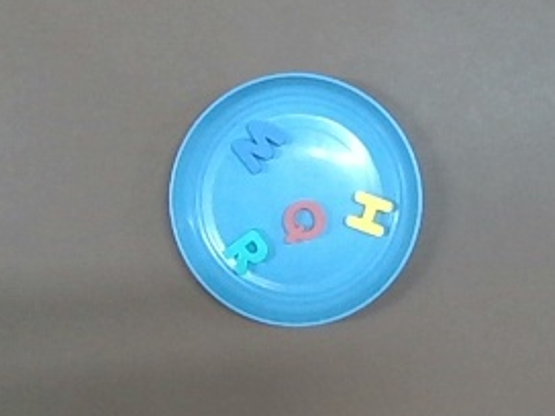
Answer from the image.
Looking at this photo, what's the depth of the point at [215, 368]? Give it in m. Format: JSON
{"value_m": 0.655}
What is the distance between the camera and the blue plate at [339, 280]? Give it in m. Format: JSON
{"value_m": 0.630}
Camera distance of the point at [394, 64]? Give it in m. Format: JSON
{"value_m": 0.625}
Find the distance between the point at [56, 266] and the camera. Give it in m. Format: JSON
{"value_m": 0.666}
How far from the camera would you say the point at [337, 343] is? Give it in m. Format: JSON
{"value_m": 0.642}
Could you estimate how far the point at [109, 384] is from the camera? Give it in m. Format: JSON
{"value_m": 0.667}
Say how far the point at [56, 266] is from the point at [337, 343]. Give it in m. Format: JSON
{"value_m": 0.243}
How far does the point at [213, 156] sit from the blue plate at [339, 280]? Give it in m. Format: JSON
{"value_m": 0.142}
